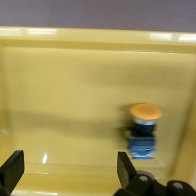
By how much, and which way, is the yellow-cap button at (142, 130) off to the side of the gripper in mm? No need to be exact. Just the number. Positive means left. -95
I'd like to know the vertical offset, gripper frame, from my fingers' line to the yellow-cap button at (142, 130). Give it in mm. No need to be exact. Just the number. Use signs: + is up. 8
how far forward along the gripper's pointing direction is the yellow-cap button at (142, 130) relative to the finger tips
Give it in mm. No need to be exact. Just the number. 58
